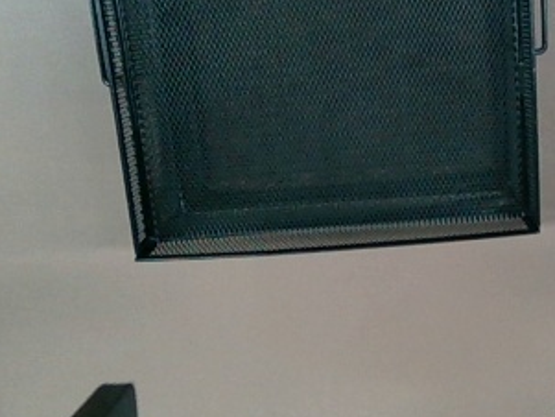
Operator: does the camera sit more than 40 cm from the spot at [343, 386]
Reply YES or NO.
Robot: YES
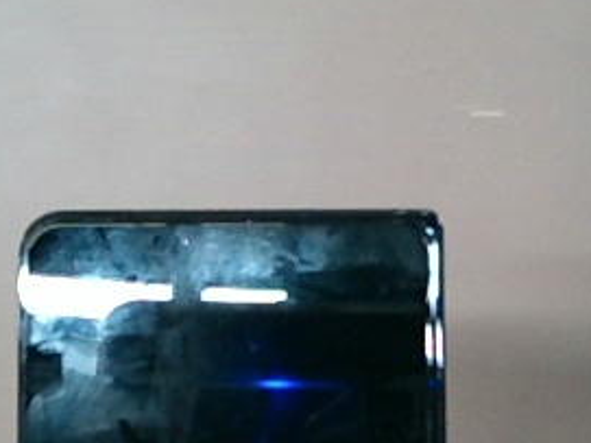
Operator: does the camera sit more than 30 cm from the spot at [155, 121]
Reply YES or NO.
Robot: YES
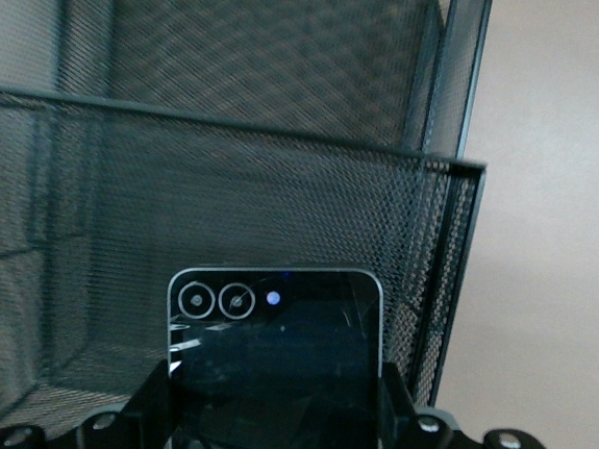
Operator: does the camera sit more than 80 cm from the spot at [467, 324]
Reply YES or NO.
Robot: NO
